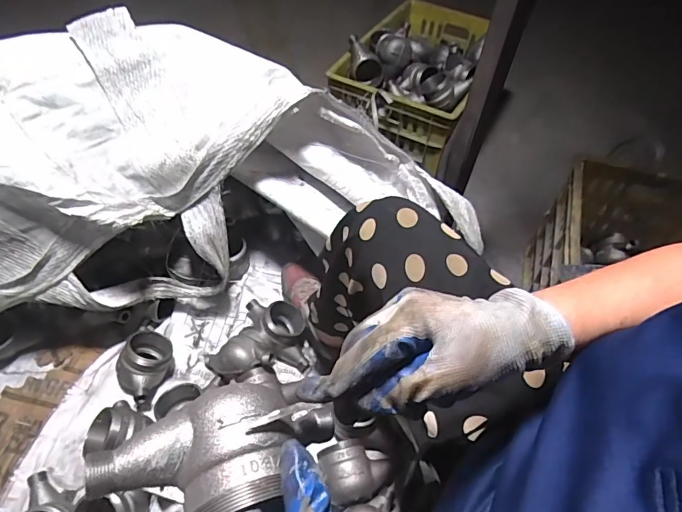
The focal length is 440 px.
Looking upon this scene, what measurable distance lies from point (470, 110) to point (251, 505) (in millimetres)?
720

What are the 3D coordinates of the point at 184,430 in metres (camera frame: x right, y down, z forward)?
(-0.097, 0.108, 0.276)

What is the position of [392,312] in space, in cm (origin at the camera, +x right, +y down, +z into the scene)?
(3.3, 3.6, 28.5)

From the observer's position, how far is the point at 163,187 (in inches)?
29.70

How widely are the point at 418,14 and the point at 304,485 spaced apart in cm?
143.4

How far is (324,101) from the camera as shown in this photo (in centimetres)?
73.6

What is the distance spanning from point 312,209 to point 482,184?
2.760 ft

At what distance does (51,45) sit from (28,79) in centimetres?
6.2

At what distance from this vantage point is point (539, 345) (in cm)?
28.0

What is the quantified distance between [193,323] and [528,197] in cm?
109.7

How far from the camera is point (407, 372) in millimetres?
279

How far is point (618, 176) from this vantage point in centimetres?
94.1

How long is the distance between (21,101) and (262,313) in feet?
1.652

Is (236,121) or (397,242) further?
(236,121)

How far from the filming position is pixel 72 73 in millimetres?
674

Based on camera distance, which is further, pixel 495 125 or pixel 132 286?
pixel 495 125

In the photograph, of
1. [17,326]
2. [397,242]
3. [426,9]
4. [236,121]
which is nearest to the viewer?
[397,242]

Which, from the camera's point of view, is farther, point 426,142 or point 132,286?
point 426,142

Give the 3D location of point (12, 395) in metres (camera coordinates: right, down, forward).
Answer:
(-0.569, 0.242, 0.770)

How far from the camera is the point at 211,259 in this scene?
2.631ft

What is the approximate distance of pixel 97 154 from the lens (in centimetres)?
71.5

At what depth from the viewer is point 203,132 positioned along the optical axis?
0.723 meters

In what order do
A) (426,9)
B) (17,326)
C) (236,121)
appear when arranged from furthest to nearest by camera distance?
(426,9)
(17,326)
(236,121)
